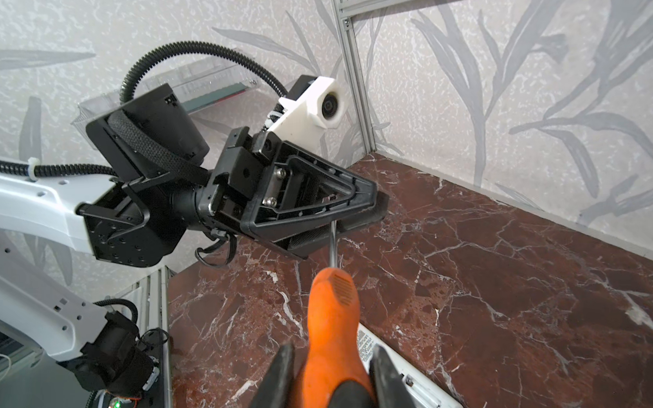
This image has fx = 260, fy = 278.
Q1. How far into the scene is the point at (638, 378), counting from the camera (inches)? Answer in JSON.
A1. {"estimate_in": 11.7}

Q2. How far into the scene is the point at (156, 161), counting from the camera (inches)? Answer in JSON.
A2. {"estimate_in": 7.9}

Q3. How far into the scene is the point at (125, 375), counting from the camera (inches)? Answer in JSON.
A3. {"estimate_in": 16.8}

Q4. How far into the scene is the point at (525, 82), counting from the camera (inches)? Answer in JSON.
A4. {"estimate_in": 18.0}

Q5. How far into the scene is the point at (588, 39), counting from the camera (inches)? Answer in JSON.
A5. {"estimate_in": 14.5}

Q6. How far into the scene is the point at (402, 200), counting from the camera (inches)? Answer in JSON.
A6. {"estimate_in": 25.8}

